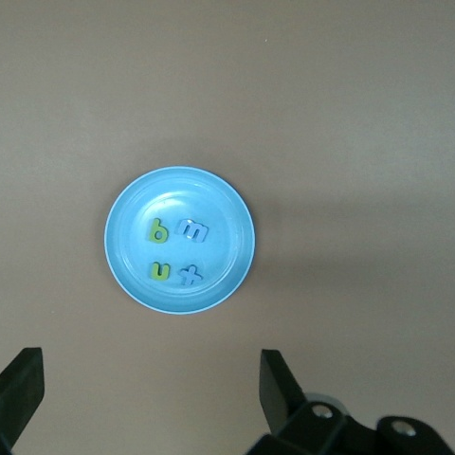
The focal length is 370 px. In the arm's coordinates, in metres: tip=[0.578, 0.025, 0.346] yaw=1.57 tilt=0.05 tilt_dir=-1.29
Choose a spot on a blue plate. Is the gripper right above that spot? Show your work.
Blue plate: at (181, 239)
Spot straight below the gripper: (180, 250)
Gap right in the image ≈ 0.002 m
Gap up in the image ≈ 0.015 m
Image right, in the arm's axes = (cos(yaw), sin(yaw)) = (cos(1.57), sin(1.57)) = (0.001, 1.000)
Image up, in the arm's axes = (-sin(yaw), cos(yaw)) = (-1.000, 0.001)
Move = gap right * image right + gap up * image up = 0.002 * (0.001, 1.000) + 0.015 * (-1.000, 0.001) = (-0.015, 0.002) m
Goal = tip + move = (0.578, 0.025) + (-0.015, 0.002) = (0.563, 0.027) m
Length of the move = sqrt((-0.015)^2 + 0.002^2) = 0.015 m
Lined up (within 0.02 m)? 0.015 < 0.02, so yes
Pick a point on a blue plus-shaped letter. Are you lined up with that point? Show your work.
Blue plus-shaped letter: at (189, 274)
Spot straight below the gripper: (180, 250)
Gap right in the image ≈ 0.012 m
Gap up in the image ≈ -0.033 m
Image right, in the arm's axes = (cos(yaw), sin(yaw)) = (cos(1.57), sin(1.57)) = (0.001, 1.000)
Image up, in the arm's axes = (-sin(yaw), cos(yaw)) = (-1.000, 0.001)
Move = gap right * image right + gap up * image up = 0.012 * (0.001, 1.000) + (-0.033) * (-1.000, 0.001) = (0.033, 0.012) m
Goal = tip + move = (0.578, 0.025) + (0.033, 0.012) = (0.611, 0.037) m
Length of the move = sqrt(0.033^2 + 0.012^2) = 0.035 m
Lined up (within 0.02 m)? 0.035 >= 0.02, so no
